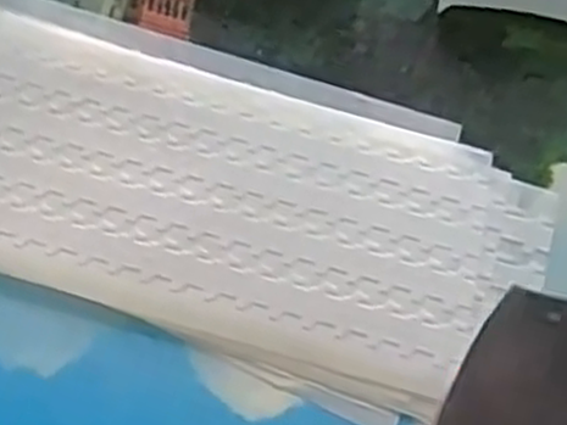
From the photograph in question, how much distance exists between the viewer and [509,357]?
0.612 feet

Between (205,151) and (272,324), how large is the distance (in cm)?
5.6

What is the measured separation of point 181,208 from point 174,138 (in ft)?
0.077

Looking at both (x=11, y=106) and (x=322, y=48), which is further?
(x=322, y=48)

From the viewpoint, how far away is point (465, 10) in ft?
1.017

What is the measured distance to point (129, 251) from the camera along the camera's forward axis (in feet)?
0.813

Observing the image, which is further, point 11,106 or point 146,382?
point 11,106

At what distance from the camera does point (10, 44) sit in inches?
10.73

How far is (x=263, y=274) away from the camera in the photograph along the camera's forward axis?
0.251 metres

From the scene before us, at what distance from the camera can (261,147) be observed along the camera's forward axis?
27.1 centimetres

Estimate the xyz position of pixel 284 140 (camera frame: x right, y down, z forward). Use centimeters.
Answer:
(-0.1, -2.1, 27.3)

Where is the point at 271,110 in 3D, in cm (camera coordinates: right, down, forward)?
(-0.5, -3.1, 27.8)

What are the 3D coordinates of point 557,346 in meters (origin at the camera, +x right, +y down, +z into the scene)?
(0.053, 0.027, 0.187)

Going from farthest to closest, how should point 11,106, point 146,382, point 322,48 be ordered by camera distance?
point 322,48 → point 11,106 → point 146,382

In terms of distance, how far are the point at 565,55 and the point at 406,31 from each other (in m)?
0.051

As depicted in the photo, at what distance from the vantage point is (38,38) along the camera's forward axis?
0.276 m

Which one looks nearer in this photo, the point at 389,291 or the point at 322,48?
the point at 389,291

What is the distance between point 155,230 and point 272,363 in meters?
0.049

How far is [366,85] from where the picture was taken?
11.50 inches

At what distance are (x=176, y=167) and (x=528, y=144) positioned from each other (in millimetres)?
109

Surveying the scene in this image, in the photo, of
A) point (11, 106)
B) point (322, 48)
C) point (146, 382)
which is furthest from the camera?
point (322, 48)

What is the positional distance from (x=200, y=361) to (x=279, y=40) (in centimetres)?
11.1

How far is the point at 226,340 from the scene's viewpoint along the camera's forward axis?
0.798ft
